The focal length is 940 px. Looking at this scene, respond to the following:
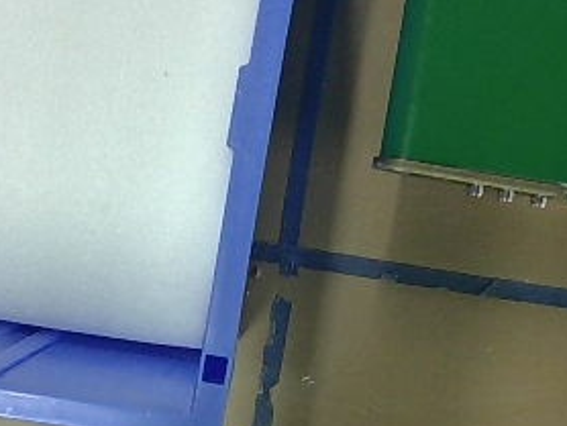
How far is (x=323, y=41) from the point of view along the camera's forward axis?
0.480m

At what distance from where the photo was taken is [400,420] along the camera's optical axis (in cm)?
47.8

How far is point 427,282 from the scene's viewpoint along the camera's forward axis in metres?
0.479

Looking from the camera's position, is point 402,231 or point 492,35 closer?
point 492,35

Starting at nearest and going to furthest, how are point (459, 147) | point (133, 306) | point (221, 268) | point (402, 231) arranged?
point (221, 268) < point (459, 147) < point (133, 306) < point (402, 231)

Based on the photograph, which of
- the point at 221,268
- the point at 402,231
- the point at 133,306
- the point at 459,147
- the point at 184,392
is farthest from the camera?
the point at 402,231

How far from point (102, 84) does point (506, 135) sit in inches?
7.30

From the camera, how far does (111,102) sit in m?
0.446

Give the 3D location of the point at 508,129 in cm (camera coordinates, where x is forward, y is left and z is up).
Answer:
(40.8, -9.7, 3.6)

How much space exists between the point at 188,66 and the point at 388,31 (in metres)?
0.105

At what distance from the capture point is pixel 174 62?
0.447 meters

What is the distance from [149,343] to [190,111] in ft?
0.364

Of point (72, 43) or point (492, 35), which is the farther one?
point (72, 43)

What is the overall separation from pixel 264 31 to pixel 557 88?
141mm

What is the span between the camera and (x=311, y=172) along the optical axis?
479mm

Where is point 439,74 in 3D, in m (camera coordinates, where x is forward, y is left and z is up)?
(0.409, -0.067, 0.059)

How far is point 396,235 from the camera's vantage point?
18.86 inches

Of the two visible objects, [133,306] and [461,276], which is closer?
[133,306]

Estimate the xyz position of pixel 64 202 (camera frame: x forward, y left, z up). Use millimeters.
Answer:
(444, 102, 5)

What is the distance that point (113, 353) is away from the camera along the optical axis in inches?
17.01

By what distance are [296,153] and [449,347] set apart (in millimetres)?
126

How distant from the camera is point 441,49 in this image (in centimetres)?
40.9

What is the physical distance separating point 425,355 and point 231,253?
174 millimetres
